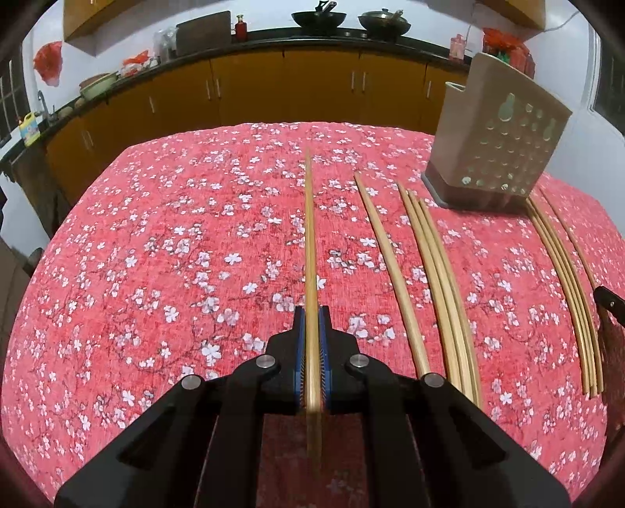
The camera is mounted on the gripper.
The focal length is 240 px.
Q1. Estimate the true distance between the beige perforated utensil holder at <496, 148> and the surface at <201, 110>. Answer in a sentence.
A1. The direct distance between the beige perforated utensil holder at <496, 148> and the surface at <201, 110> works out to 1386mm.

Q2. Find the real distance, not the image one, between the red floral cloth at <156, 273> and the lone chopstick at <393, 272>. Answer in a sentence.
A2. The straight-line distance between the red floral cloth at <156, 273> and the lone chopstick at <393, 272> is 162mm.

Q3. Estimate how far from the lens the surface at <438, 365> is. Answer in a sentence.
A3. The distance from the camera to the surface at <438, 365> is 110mm.

Q4. The bench run orange-brown kitchen cabinets at <281, 86> is how far from the surface at <354, 418>? Reply in plain English.
A4. Straight-line distance, the surface at <354, 418> to the bench run orange-brown kitchen cabinets at <281, 86>: 1318mm.

Q5. What's the z-distance of the surface at <471, 87> from the camera? Answer in a sentence.
A5. Seen from the camera, the surface at <471, 87> lies at a depth of 114mm.

Q6. What's the camera's distance to the surface at <354, 418>? Answer in a sentence.
A6. Relative to the camera, the surface at <354, 418> sits at a depth of 95mm.

